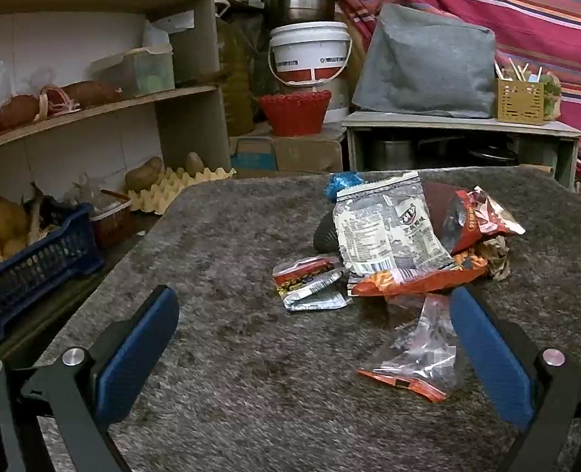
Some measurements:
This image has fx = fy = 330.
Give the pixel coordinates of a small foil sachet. x=312, y=286
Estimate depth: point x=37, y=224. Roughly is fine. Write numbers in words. fifty-two centimetres
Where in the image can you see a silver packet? x=384, y=227
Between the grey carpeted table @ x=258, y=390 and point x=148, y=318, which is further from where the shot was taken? the grey carpeted table @ x=258, y=390
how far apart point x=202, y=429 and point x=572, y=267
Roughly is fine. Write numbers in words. forty centimetres
